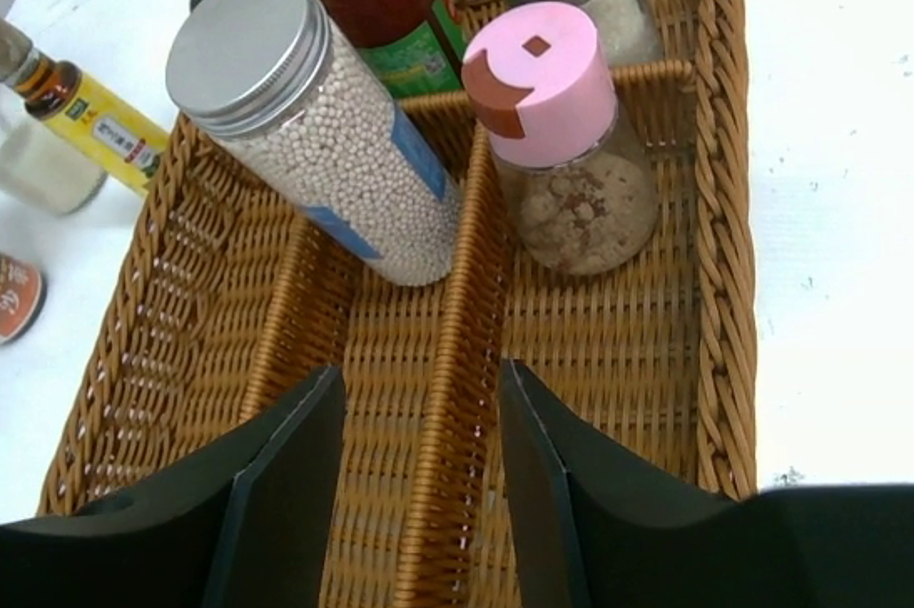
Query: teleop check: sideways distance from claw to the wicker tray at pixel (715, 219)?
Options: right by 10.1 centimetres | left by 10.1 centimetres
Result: right by 10.1 centimetres
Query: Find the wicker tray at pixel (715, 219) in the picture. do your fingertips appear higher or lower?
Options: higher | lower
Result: lower
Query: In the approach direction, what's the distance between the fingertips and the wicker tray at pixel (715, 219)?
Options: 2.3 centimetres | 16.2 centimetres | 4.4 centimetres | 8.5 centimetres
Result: 8.5 centimetres
